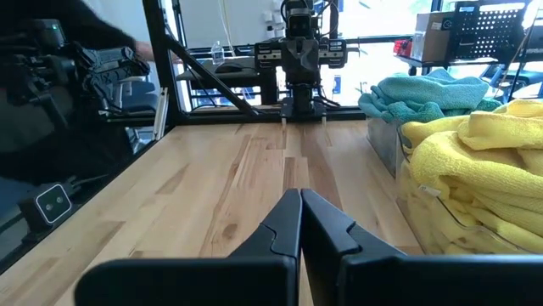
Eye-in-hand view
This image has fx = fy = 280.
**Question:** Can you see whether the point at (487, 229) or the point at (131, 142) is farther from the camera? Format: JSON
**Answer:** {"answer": "point at (131, 142)"}

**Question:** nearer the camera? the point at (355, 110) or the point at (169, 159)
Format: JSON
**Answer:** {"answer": "point at (169, 159)"}

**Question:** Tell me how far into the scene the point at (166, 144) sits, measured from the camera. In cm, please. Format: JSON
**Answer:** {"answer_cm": 65.8}

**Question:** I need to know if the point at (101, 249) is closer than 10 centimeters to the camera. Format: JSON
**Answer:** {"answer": false}

